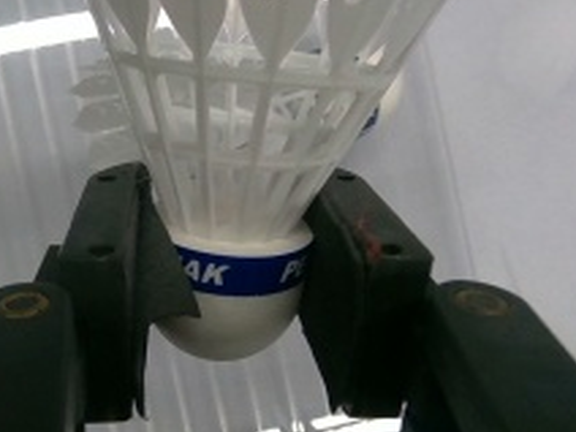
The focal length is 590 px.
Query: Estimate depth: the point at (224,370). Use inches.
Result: 6.6 in
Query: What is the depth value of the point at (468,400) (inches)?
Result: 2.7 in
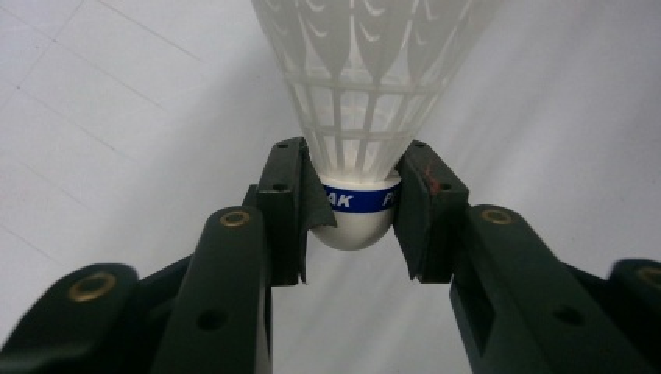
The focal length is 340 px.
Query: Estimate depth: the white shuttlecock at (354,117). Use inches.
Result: 3.1 in
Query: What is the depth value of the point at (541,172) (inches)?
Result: 6.4 in
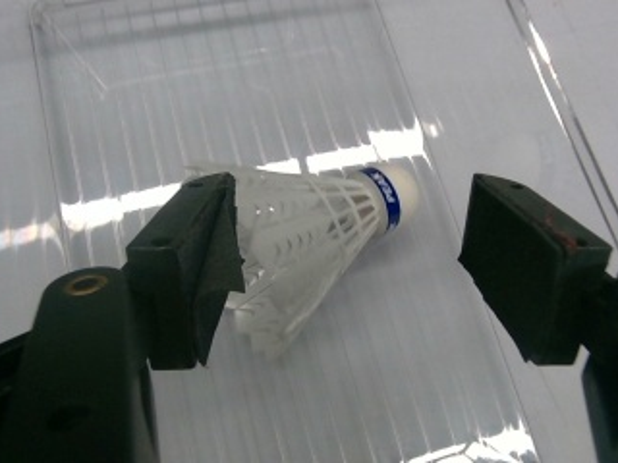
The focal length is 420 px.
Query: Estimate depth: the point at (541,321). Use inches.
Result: 3.2 in
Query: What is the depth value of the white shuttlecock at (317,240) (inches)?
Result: 5.6 in
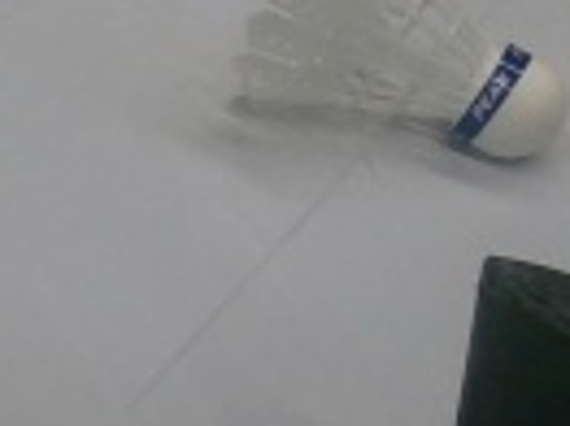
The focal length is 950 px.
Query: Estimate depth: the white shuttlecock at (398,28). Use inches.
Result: 9.6 in
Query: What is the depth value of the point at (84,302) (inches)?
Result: 8.1 in
